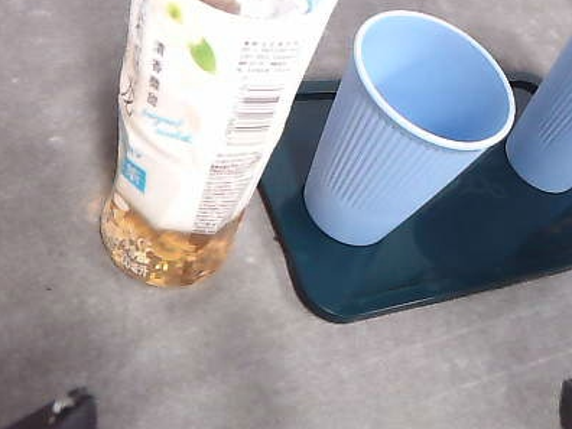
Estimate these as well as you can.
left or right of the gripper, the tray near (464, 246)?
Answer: right
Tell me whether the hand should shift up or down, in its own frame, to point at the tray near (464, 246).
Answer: down
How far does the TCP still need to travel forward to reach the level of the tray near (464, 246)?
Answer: 29.0 cm
